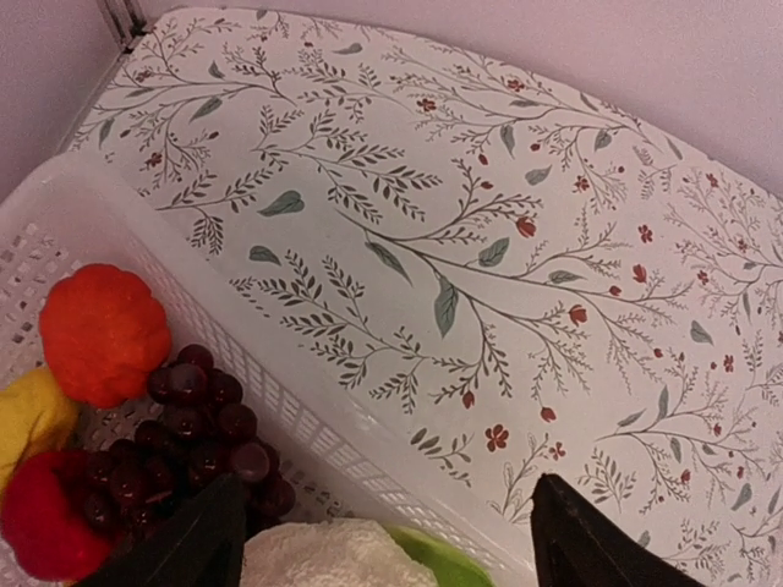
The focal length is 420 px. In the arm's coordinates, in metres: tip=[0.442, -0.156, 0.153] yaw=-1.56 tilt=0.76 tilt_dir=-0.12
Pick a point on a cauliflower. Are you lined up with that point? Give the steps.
Cauliflower: at (340, 553)
Going straight down, the gripper lands at: (373, 472)
Gap right in the picture ≈ -0.012 m
Gap up in the picture ≈ -0.042 m
Picture right, in the arm's axes = (cos(yaw), sin(yaw)) = (cos(-1.56), sin(-1.56)) = (0.011, -1.000)
Picture up, in the arm's axes = (-sin(yaw), cos(yaw)) = (1.000, 0.011)
Move = gap right * picture right + gap up * picture up = -0.012 * (0.011, -1.000) + (-0.042) * (1.000, 0.011) = (-0.042, 0.012) m
Target = tip + move = (0.442, -0.156) + (-0.042, 0.012) = (0.400, -0.144) m
Length of the move = sqrt((-0.042)^2 + 0.012^2) = 0.044 m
Lined up (within 0.02 m)? 0.044 >= 0.02, so no
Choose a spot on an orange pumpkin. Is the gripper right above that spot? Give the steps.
Orange pumpkin: at (102, 324)
Going straight down, the gripper lands at: (373, 472)
Gap right in the picture ≈ -0.136 m
Gap up in the picture ≈ 0.057 m
Picture right, in the arm's axes = (cos(yaw), sin(yaw)) = (cos(-1.56), sin(-1.56)) = (0.011, -1.000)
Picture up, in the arm's axes = (-sin(yaw), cos(yaw)) = (1.000, 0.011)
Move = gap right * picture right + gap up * picture up = -0.136 * (0.011, -1.000) + 0.057 * (1.000, 0.011) = (0.056, 0.137) m
Target = tip + move = (0.442, -0.156) + (0.056, 0.137) = (0.498, -0.019) m
Length of the move = sqrt(0.056^2 + 0.137^2) = 0.148 m
Lined up (within 0.02 m)? 0.148 >= 0.02, so no
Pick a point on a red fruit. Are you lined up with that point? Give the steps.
Red fruit: at (47, 477)
Going straight down, the gripper lands at: (373, 472)
Gap right in the picture ≈ -0.165 m
Gap up in the picture ≈ -0.025 m
Picture right, in the arm's axes = (cos(yaw), sin(yaw)) = (cos(-1.56), sin(-1.56)) = (0.011, -1.000)
Picture up, in the arm's axes = (-sin(yaw), cos(yaw)) = (1.000, 0.011)
Move = gap right * picture right + gap up * picture up = -0.165 * (0.011, -1.000) + (-0.025) * (1.000, 0.011) = (-0.027, 0.165) m
Target = tip + move = (0.442, -0.156) + (-0.027, 0.165) = (0.415, 0.009) m
Length of the move = sqrt((-0.027)^2 + 0.165^2) = 0.167 m
Lined up (within 0.02 m)? 0.167 >= 0.02, so no
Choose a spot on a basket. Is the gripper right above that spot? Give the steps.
Basket: at (71, 217)
Going straight down, the gripper lands at: (373, 472)
Gap right in the picture ≈ -0.161 m
Gap up in the picture ≈ 0.111 m
Picture right, in the arm's axes = (cos(yaw), sin(yaw)) = (cos(-1.56), sin(-1.56)) = (0.011, -1.000)
Picture up, in the arm's axes = (-sin(yaw), cos(yaw)) = (1.000, 0.011)
Move = gap right * picture right + gap up * picture up = -0.161 * (0.011, -1.000) + 0.111 * (1.000, 0.011) = (0.109, 0.162) m
Target = tip + move = (0.442, -0.156) + (0.109, 0.162) = (0.551, 0.006) m
Length of the move = sqrt(0.109^2 + 0.162^2) = 0.195 m
Lined up (within 0.02 m)? 0.195 >= 0.02, so no
